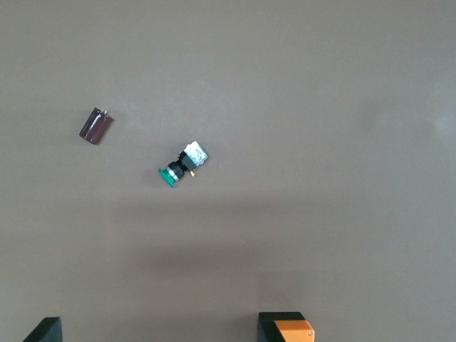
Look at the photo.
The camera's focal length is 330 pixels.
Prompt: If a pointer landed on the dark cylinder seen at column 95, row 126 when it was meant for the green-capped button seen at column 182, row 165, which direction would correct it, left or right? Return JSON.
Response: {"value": "right"}

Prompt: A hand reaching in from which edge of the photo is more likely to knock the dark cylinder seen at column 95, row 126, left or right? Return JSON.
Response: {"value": "left"}

